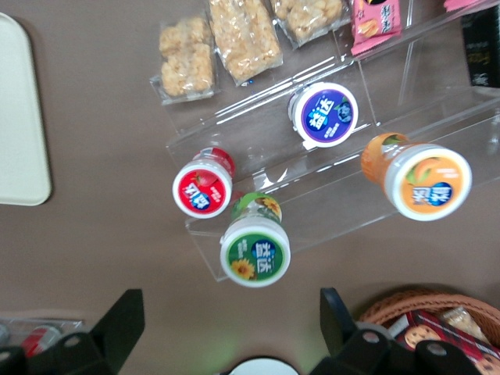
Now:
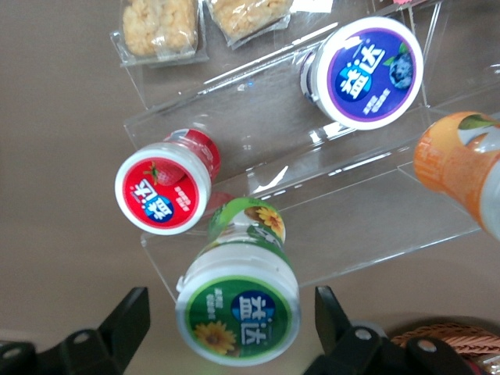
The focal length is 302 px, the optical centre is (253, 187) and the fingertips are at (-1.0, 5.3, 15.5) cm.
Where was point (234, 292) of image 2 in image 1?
[252, 241]
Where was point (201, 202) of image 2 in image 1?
[227, 196]
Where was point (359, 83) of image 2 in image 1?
[320, 120]
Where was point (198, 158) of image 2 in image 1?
[223, 168]
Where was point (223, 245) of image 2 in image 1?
[244, 218]
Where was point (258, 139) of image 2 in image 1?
[260, 152]
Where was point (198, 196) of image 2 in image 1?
[225, 192]
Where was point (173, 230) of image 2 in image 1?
[209, 214]
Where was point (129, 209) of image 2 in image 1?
[181, 203]
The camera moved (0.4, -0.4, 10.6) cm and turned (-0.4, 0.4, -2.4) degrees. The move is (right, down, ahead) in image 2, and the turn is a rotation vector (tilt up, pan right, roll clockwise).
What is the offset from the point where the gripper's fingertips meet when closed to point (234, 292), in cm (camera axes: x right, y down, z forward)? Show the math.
Match in image 1: (252, 241)
Lens distortion: small
Without the rotation = (252, 241) rotated by (0.4, -0.4, 2.4) degrees = (248, 239)
Parallax in y = 239 - 292 = -53 px
Pixels from centre = 239 - 187 = 52 px
Depth = (focal length * move down - pixels from centre * move ahead) / parallax = (302 * (-0.4) - 52 * 10.6) / (-53) = (-120.8 - 551.2) / (-53) = -672 / (-53) = 12.7 cm
Right of the camera = (x - centre x) * depth / focal length = (234 - 253) * 12.7 / 302 = -0.8 cm
Down from the camera = (y - centre y) * depth / focal length = (292 - 187) * 12.7 / 302 = 4.4 cm
Offset = (right, down, depth) - fingertips = (-0.8, 4.4, 12.7) - (-1.0, 5.3, 15.5) = (0.2, -0.9, -2.8) cm
Would the fingertips close on that exact spot? maybe
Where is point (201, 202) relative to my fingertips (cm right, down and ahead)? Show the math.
Match in image 1: (227, 196)
Lens distortion: small
Without the rotation = (227, 196) rotated by (0.4, -0.4, 2.4) degrees = (225, 193)
Parallax in x = 225 - 201 = 24 px
Pixels from centre = 225 - 253 = -28 px
Depth = (focal length * move right - pixels from centre * move ahead) / parallax = (302 * 0.4 - (-28) * 10.6) / 24 = (120.8 - (-296.8)) / 24 = 417.6 / 24 = 17.4 cm
Right of the camera = (x - centre x) * depth / focal length = (201 - 253) * 17.4 / 302 = -3.0 cm
Down from the camera = (y - centre y) * depth / focal length = (202 - 187) * 17.4 / 302 = 0.9 cm
Offset = (right, down, depth) - fingertips = (-3.0, 0.9, 17.4) - (-1.0, 5.3, 15.5) = (-2.0, -4.4, 1.9) cm
Would the fingertips close on that exact spot? no
